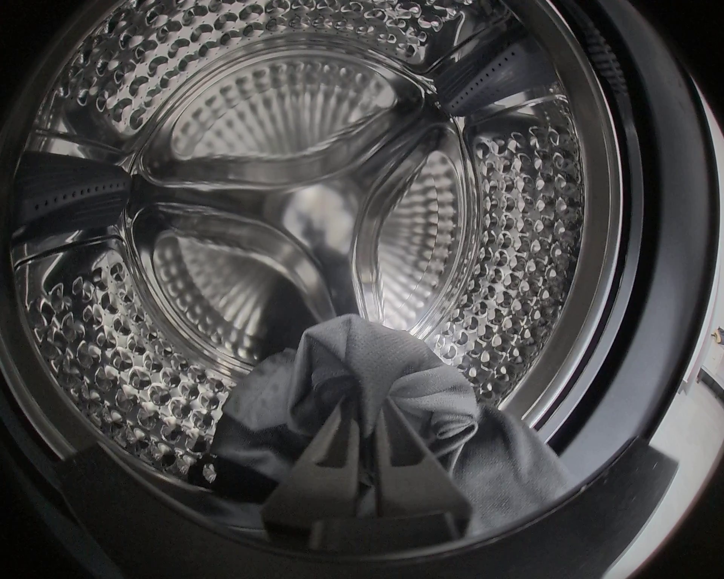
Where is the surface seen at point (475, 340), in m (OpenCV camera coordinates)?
(0.161, 0.074, 0.249)

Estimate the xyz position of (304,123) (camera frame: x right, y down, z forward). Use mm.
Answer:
(-63, -182, 172)

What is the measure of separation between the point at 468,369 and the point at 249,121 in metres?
0.404

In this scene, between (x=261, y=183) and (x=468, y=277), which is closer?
(x=261, y=183)

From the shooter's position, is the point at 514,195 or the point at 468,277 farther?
the point at 468,277

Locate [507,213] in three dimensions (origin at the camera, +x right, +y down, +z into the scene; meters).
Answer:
(0.202, -0.104, 0.221)

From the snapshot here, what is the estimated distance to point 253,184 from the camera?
17.1 cm

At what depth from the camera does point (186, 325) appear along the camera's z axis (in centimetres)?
18.7

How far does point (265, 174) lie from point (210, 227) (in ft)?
0.282

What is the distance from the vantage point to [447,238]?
306mm

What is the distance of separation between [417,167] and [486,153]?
0.107 metres

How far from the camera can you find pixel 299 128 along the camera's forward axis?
17.2cm

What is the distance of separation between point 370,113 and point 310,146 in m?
0.092

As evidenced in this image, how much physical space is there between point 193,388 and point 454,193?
0.453 metres

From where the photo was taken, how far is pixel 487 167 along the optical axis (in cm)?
22.4

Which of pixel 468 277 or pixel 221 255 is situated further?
pixel 468 277

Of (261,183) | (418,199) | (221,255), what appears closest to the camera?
(261,183)

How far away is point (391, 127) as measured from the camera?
19.7 cm

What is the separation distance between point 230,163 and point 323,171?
101 mm

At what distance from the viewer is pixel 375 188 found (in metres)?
0.208

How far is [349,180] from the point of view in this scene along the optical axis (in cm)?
19.5

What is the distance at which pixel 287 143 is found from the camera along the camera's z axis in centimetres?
17.0

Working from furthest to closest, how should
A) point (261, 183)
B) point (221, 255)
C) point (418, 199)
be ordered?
point (418, 199), point (221, 255), point (261, 183)
